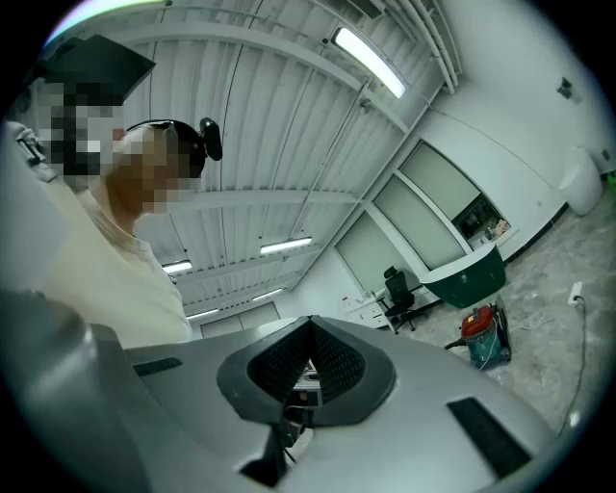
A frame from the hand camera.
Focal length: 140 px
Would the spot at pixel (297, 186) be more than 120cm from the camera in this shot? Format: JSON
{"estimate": true}

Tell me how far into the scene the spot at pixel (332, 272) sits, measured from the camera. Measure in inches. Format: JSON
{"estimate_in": 176.6}

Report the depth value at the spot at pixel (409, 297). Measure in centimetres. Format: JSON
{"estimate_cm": 236.3}

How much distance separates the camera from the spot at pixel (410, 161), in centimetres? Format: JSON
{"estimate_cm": 226.2}

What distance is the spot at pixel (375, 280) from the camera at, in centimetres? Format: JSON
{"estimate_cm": 346.0}

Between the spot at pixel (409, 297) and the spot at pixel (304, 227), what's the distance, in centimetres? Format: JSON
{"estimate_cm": 262.3}

